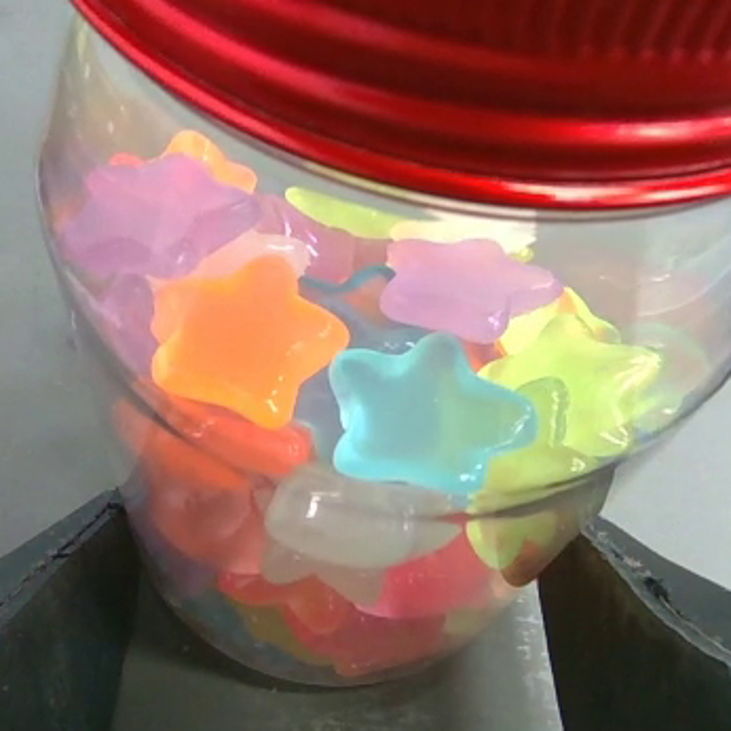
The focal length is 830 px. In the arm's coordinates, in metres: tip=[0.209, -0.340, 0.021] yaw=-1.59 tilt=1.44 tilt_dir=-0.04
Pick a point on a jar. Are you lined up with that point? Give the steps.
Jar: pixel (364, 336)
Where the gripper would land if it went straight down: (328, 538)
Error right in the picture ≈ -0.005 m, after correcting for the viewing angle (in raw pixels, the point is right of the landing spot)
Error up in the picture ≈ -0.015 m, after correcting for the viewing angle (in raw pixels, the point is above the landing spot)
Picture right, in the arm's axes = (cos(yaw), sin(yaw)) = (cos(-1.59), sin(-1.59)) = (-0.019, -1.000)
Picture up, in the arm's axes = (-sin(yaw), cos(yaw)) = (1.000, -0.019)
Move = error right × picture right + error up × picture up = -0.005 × (-0.019, -1.000) + (-0.015) × (1.000, -0.019) = (-0.015, 0.005) m
Goal = tip + move = (0.209, -0.340) + (-0.015, 0.005) = (0.194, -0.335) m
Length of the move = √((-0.015)² + 0.005²) = 0.016 m
Lined up (within 0.02 m)? 0.016 < 0.02, so yes
